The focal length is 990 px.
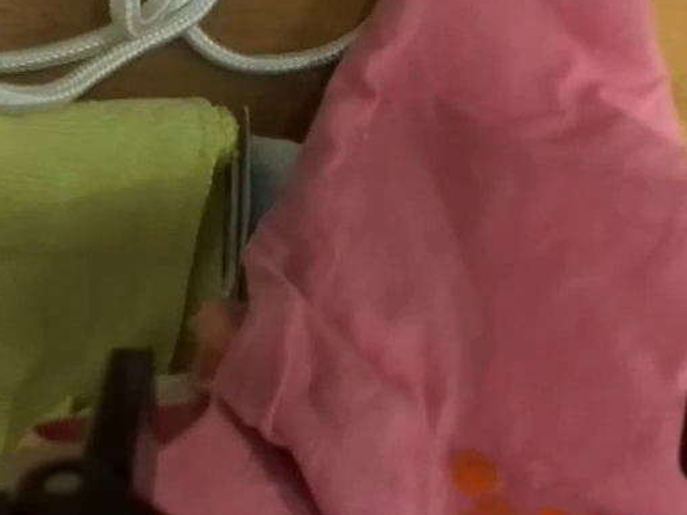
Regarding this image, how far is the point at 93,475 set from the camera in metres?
0.115

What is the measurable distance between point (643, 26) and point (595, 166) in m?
0.051

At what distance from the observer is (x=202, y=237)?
0.857 feet

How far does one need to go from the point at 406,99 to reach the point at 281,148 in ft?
0.120

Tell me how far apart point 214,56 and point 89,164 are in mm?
57

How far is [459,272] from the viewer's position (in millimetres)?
261

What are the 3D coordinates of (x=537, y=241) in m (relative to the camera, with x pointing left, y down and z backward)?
(-0.049, -0.004, -0.263)

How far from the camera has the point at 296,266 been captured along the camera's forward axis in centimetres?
24.1

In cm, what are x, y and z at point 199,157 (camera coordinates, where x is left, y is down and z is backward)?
(3.7, -2.6, -25.1)

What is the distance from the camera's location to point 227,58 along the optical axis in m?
0.280

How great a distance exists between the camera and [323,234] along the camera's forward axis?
24.8cm

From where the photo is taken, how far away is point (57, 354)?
0.843ft

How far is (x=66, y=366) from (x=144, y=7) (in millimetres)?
99

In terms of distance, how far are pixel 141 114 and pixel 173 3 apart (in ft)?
0.127

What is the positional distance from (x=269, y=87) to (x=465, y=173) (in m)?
0.064

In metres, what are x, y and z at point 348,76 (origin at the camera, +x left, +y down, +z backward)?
(-0.001, -0.049, -0.268)

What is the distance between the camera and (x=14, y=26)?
0.260m

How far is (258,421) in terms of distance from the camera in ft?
0.686
